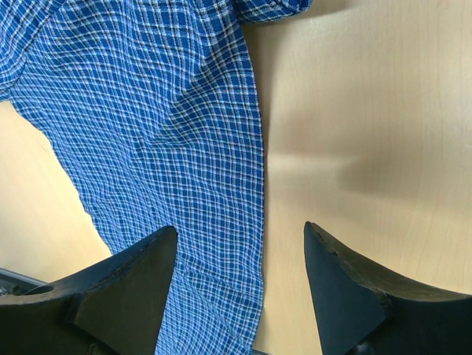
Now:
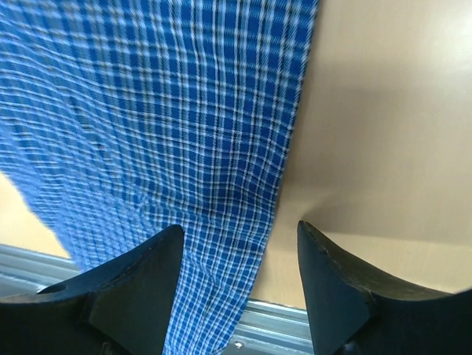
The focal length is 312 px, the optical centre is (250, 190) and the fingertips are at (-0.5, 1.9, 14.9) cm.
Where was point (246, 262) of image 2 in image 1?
[249, 316]
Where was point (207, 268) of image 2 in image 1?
[224, 319]
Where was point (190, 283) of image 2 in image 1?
[214, 333]
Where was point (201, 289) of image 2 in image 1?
[221, 338]
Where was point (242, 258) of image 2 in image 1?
[246, 312]
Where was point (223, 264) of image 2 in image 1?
[234, 316]
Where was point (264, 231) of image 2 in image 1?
[258, 293]
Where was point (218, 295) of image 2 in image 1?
[233, 344]
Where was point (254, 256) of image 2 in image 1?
[255, 311]
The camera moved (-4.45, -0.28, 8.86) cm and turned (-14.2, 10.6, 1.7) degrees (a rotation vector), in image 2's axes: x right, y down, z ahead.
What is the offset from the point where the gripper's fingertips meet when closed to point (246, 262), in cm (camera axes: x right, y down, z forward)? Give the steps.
Match in image 1: (249, 316)
Lens distortion: small
Without the rotation = (249, 316) rotated by (14.2, -10.6, -1.7) degrees = (195, 235)
Parallax in x = 195 − 246 = -51 px
Pixels from centre = 195 − 250 = -55 px
Depth = (focal length × move right − pixels from centre × move ahead) / parallax = (312 × (-4.45) − (-55) × 8.86) / (-51) = (-1388.4 − (-487.3)) / (-51) = -901.1 / (-51) = 17.7 cm
Right of the camera = (x − centre x) × depth / focal length = (246 − 250) × 17.7 / 312 = -0.2 cm
Down from the camera = (y − centre y) × depth / focal length = (262 − 190) × 17.7 / 312 = 4.1 cm
From the fingertips = (right, down, depth) − fingertips = (-0.2, 4.1, 17.7) − (-0.5, 1.9, 14.9) = (0.3, 2.2, 2.8) cm
Between the fingers? no
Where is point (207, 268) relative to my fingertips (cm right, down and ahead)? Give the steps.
Match in image 1: (224, 319)
Lens distortion: small
Without the rotation = (224, 319) rotated by (14.2, -10.6, -1.7) degrees = (171, 239)
Parallax in x = 171 − 207 = -36 px
Pixels from centre = 171 − 250 = -79 px
Depth = (focal length × move right − pixels from centre × move ahead) / parallax = (312 × (-4.45) − (-79) × 8.86) / (-36) = (-1388.4 − (-699.94)) / (-36) = -688.46 / (-36) = 19.1 cm
Right of the camera = (x − centre x) × depth / focal length = (207 − 250) × 19.1 / 312 = -2.6 cm
Down from the camera = (y − centre y) × depth / focal length = (268 − 190) × 19.1 / 312 = 4.8 cm
From the fingertips = (right, down, depth) − fingertips = (-2.6, 4.8, 19.1) − (-0.5, 1.9, 14.9) = (-2.1, 2.9, 4.2) cm
Between the fingers? no
